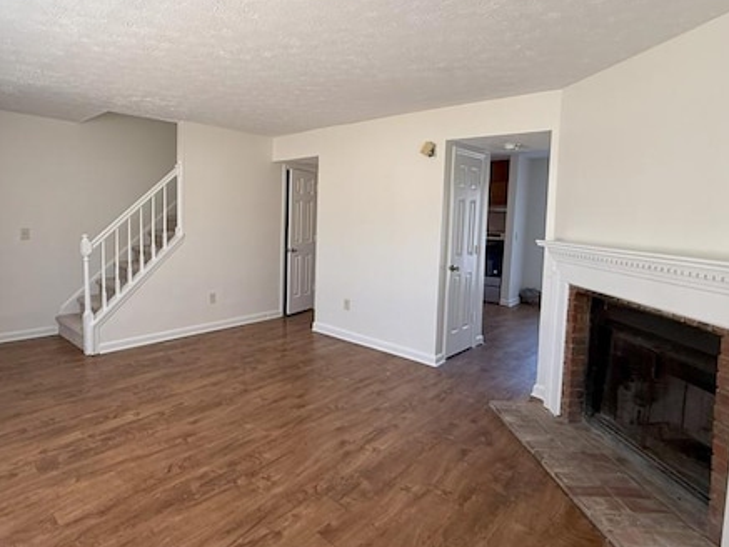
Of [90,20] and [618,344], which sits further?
[618,344]

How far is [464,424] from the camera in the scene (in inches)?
128

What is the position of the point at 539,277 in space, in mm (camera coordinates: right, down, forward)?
(2761, 35, 7614)

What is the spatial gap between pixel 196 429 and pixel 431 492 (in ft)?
4.96

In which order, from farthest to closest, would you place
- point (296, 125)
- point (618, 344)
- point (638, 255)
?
point (296, 125), point (618, 344), point (638, 255)

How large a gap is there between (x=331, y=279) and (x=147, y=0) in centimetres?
363

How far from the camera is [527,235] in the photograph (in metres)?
7.64

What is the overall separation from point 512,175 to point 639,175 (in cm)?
469

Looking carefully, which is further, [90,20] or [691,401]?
[691,401]

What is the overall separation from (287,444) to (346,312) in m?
2.38

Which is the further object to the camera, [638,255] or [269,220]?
[269,220]

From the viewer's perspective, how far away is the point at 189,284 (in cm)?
481

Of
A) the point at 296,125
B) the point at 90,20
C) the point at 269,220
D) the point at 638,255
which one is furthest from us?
the point at 269,220

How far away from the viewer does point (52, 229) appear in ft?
14.6

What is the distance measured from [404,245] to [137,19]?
308cm

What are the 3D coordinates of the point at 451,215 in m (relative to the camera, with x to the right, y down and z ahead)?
(0.79, -0.56, 4.31)

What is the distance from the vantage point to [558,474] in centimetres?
266

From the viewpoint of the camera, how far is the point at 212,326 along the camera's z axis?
202 inches

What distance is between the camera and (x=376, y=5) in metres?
1.94

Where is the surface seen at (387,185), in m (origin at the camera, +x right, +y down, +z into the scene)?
(0.21, -0.91, 4.52)

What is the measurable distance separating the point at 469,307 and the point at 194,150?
3459mm

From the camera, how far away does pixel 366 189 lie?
4699mm

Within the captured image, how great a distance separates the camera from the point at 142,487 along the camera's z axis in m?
2.23
